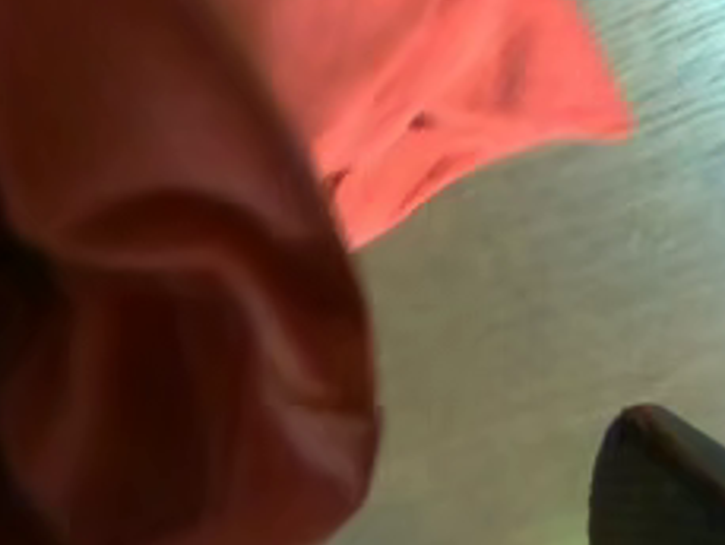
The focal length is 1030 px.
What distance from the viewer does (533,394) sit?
9.45 inches

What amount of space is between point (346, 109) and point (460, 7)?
0.082 feet

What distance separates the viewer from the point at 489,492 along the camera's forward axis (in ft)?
0.864

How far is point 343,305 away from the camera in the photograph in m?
0.153

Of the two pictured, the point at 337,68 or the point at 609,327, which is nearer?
the point at 337,68

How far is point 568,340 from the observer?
229mm

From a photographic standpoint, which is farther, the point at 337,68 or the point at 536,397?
the point at 536,397

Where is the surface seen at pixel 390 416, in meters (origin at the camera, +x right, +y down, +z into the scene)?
(0.006, 0.032, 0.240)

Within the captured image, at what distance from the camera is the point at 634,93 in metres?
0.188

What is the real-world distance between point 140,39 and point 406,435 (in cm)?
13.3

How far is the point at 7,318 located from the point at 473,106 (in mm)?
87

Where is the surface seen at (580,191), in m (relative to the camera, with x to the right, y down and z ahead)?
(0.041, -0.016, 0.202)

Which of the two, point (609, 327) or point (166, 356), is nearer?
point (166, 356)

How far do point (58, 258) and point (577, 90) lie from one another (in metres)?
0.095

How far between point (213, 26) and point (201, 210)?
26 mm

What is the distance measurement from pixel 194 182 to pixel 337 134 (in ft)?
0.109

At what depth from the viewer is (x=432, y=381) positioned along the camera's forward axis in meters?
0.234

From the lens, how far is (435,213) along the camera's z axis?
7.93 inches

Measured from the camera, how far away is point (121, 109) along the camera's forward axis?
14.2 cm

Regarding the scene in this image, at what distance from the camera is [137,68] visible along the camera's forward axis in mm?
141

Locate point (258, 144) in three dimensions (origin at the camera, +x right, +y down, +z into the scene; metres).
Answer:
(-0.015, -0.018, 0.144)
